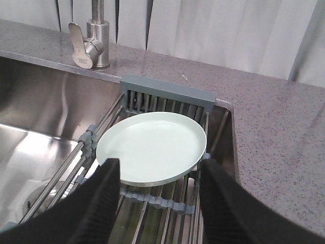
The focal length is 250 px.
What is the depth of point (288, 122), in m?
0.466
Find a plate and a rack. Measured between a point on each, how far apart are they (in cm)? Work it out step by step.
Plate: at (153, 147), depth ~ 43.8 cm
Rack: at (167, 93), depth ~ 50.1 cm
Offset in the image plane ~ 10.3 cm
Depth offset = 50.1 - 43.8 = 6.3 cm
Distance = sqrt(offset in the image plane**2 + depth offset**2) = sqrt(10.3**2 + 6.3**2) = 12.1 cm
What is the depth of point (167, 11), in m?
0.600
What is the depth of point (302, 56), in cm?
61.0
